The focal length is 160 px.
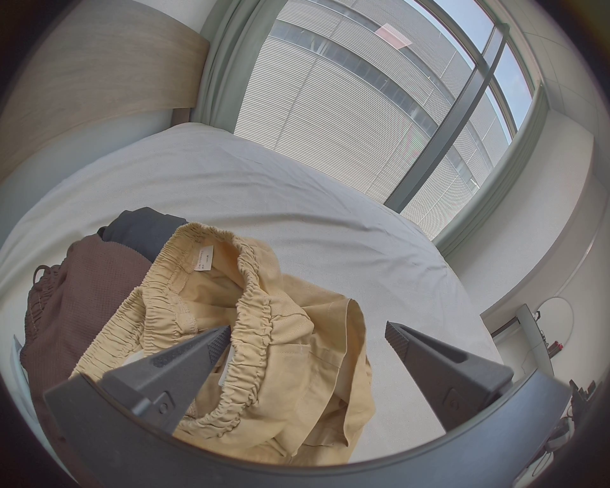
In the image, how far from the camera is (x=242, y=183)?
432 millimetres

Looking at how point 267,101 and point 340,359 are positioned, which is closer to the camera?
point 340,359

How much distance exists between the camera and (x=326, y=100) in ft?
2.695

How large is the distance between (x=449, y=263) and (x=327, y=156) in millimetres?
1854

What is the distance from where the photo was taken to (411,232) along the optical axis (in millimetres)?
1013

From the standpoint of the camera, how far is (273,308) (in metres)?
0.116

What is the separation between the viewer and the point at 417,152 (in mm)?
1071

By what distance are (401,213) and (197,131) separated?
1.569 metres

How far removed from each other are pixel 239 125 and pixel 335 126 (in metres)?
0.620

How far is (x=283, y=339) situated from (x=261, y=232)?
25.1cm

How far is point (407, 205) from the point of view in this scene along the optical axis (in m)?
1.273

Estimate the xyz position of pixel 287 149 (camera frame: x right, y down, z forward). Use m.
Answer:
(-0.113, -0.638, 1.013)

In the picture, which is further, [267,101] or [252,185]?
[267,101]

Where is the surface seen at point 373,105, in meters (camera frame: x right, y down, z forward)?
(0.458, -0.926, 0.841)

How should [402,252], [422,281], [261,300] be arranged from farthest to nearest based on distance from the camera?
1. [402,252]
2. [422,281]
3. [261,300]

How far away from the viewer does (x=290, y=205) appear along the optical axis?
1.513ft

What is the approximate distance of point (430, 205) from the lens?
1.290 meters

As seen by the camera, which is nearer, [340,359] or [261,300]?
[261,300]

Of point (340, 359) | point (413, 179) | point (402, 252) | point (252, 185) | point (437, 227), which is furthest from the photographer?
point (437, 227)

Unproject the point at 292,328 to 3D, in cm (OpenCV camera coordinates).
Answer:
(-0.9, 6.4, 11.7)

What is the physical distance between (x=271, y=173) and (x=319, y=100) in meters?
0.704

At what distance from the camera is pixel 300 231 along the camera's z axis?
39.3cm

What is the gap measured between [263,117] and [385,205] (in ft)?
3.917
